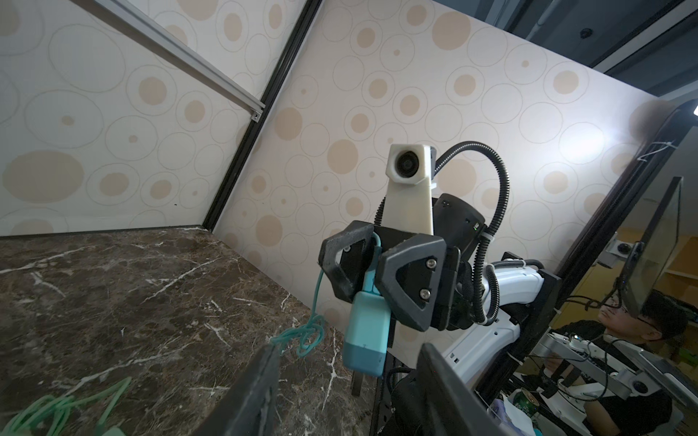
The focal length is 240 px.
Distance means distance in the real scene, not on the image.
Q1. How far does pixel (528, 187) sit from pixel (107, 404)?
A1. 0.942 m

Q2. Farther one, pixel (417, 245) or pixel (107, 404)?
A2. pixel (107, 404)

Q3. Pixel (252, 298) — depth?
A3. 0.641 m

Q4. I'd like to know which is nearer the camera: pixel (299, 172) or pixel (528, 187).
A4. pixel (528, 187)

